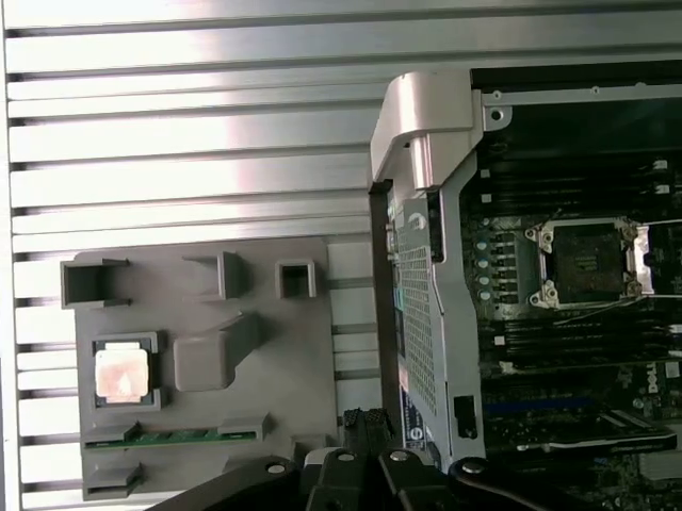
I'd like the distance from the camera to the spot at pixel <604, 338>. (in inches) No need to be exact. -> 14 inches.
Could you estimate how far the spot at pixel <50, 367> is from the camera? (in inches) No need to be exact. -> 14 inches.
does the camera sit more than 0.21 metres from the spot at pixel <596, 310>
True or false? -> True.
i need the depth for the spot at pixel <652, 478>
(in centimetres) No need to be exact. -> 35 centimetres.
